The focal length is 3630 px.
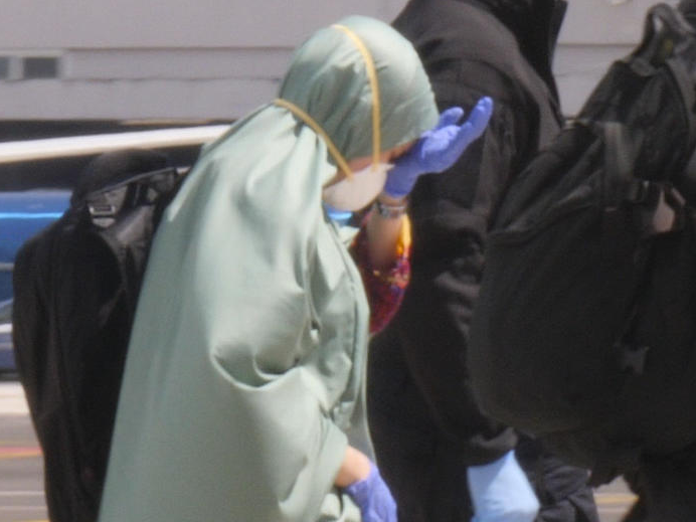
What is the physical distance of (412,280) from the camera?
6.34 m

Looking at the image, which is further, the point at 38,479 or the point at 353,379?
the point at 38,479

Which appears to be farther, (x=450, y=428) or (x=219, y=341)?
(x=450, y=428)

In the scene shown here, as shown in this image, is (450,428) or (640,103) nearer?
(640,103)

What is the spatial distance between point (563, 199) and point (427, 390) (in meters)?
1.72

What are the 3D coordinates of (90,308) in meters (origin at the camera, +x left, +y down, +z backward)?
(0.37, 0.07, -5.27)

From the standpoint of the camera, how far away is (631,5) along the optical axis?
61.9 m

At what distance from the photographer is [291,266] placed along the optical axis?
488 centimetres

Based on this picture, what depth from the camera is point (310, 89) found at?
5.36 m

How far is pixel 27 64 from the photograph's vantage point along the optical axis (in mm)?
67300

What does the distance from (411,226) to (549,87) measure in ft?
1.78

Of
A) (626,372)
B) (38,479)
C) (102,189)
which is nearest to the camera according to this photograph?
(626,372)

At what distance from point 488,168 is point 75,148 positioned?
22351 mm

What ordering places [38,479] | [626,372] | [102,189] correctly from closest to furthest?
[626,372] < [102,189] < [38,479]

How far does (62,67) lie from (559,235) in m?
62.4

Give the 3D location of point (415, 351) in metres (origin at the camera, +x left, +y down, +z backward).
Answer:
(-0.12, 0.16, -6.27)

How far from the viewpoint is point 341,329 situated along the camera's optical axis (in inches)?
201

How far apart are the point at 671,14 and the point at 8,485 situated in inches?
753

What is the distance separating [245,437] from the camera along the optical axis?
15.8 feet

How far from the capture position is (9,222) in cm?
4278

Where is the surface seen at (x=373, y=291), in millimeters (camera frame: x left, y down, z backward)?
(-44, 52, -6195)

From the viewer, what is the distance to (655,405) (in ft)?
14.9

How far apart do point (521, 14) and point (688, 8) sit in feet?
6.57
